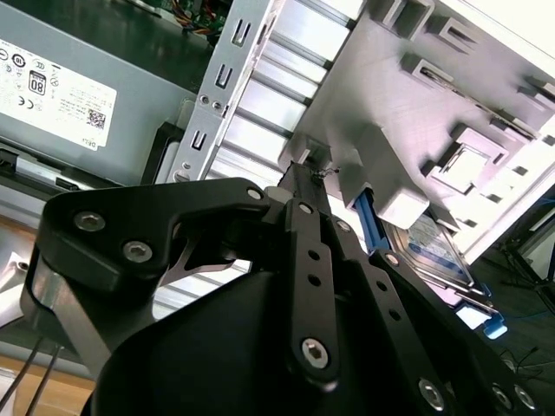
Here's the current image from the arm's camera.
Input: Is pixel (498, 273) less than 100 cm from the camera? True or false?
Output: false
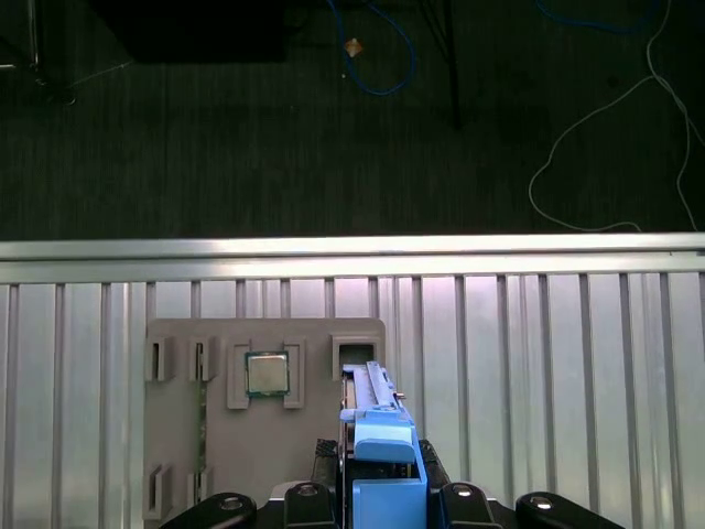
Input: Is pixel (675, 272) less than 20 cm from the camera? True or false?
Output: false
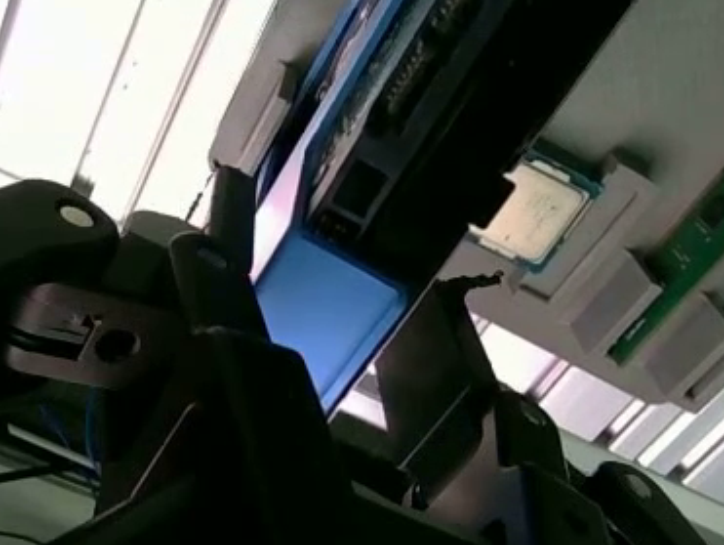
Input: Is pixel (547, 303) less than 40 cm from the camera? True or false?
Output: true
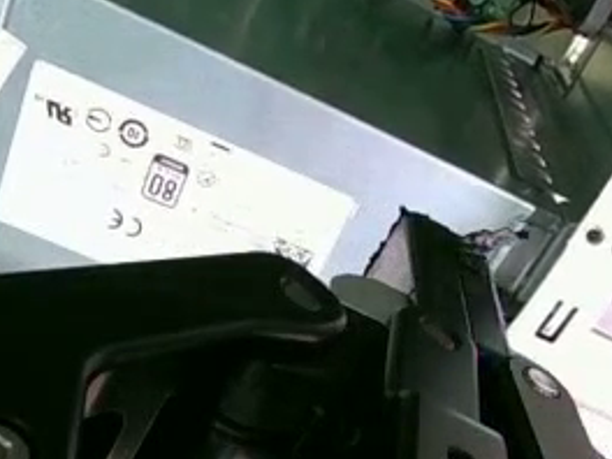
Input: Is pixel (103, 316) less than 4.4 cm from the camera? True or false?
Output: false
